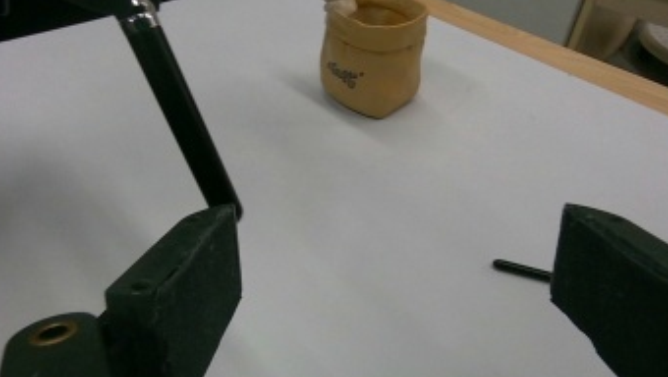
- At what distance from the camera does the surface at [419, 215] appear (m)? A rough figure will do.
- 0.27 metres.
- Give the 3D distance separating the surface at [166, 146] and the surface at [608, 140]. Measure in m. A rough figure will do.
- 0.34 metres.
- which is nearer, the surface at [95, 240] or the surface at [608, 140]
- The surface at [95, 240].
